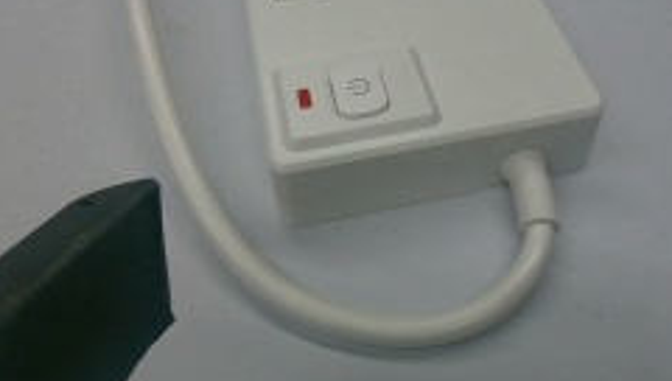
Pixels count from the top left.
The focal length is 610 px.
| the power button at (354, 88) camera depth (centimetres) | 15.3 |
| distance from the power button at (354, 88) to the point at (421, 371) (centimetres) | 7.0 |
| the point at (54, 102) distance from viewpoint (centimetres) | 19.6 |
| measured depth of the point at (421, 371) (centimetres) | 13.8 |
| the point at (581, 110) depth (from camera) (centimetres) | 14.8 |
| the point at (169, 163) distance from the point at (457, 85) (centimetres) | 7.7 |
